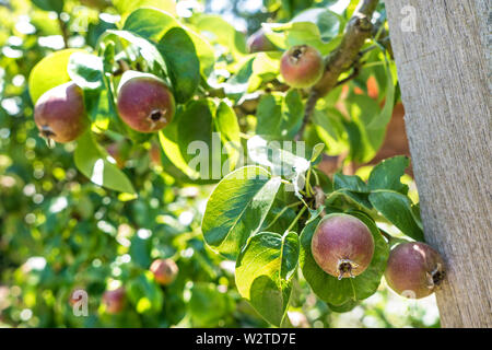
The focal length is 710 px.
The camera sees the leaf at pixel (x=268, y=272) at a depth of 18.0 inches.
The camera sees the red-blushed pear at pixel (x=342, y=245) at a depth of 16.7 inches.
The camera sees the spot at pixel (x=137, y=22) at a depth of 21.3 inches.
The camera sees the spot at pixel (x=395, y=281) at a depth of 18.2 inches.
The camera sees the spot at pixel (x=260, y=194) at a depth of 18.3 inches.
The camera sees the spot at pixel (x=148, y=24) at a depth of 21.3 inches.
